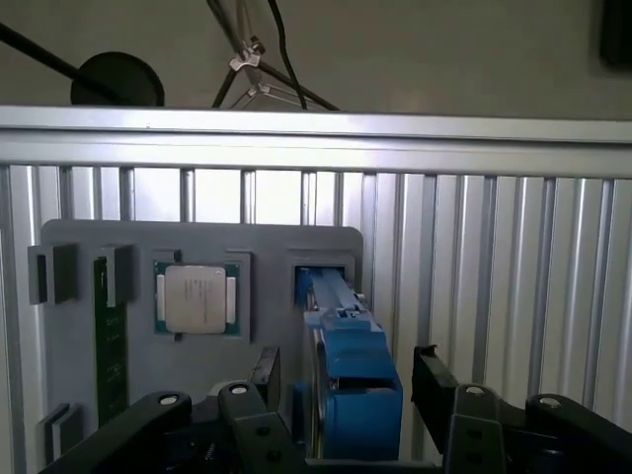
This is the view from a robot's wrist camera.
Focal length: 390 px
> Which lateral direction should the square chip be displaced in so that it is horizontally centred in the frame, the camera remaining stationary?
right
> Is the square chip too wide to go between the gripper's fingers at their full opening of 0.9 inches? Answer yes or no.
Yes.
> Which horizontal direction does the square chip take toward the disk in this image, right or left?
right
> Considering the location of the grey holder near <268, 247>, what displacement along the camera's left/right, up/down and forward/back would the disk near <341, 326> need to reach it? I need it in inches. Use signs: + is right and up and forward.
[-1.5, 1.0, 4.5]
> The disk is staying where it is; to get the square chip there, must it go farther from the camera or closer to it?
closer
